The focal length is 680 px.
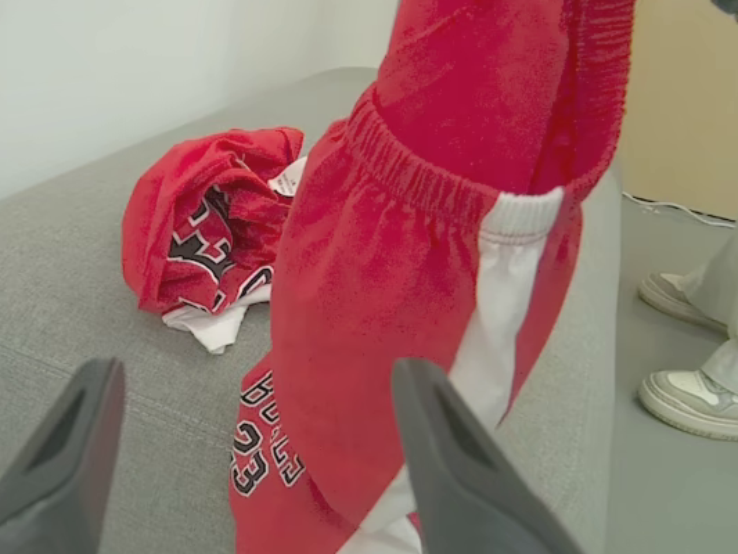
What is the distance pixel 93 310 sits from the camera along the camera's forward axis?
0.412m

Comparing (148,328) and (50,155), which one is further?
(50,155)

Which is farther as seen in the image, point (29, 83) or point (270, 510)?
point (29, 83)

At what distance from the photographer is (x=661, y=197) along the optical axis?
1.688 metres

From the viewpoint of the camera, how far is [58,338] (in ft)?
1.304

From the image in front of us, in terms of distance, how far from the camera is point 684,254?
1.486 metres

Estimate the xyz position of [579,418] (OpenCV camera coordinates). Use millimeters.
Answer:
(127, 87, 434)

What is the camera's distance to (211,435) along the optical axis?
1.215 feet

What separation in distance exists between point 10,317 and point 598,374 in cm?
40.6

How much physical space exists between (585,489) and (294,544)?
177 millimetres

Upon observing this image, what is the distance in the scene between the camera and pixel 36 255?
0.447 meters

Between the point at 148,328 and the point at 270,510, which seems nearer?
the point at 270,510

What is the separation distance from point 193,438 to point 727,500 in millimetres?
737

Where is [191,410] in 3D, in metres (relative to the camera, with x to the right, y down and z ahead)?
(-0.101, 0.076, 0.376)

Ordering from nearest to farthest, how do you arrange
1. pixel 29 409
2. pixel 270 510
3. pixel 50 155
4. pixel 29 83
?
1. pixel 270 510
2. pixel 29 409
3. pixel 29 83
4. pixel 50 155

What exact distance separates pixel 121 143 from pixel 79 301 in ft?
1.534

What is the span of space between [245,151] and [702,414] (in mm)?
811

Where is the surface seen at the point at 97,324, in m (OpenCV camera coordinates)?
(-0.169, 0.030, 0.404)

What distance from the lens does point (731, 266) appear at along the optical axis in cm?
97.0

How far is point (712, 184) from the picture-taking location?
5.389 ft

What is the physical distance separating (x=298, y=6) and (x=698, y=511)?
0.979 meters

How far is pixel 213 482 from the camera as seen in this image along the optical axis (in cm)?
36.7

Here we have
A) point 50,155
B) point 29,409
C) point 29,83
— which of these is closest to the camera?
point 29,409
